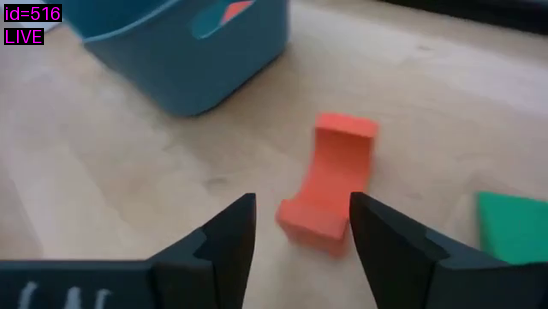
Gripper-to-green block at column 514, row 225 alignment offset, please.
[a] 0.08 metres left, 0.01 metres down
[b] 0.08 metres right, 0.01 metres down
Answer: b
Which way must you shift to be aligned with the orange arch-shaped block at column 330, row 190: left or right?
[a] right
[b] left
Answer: a
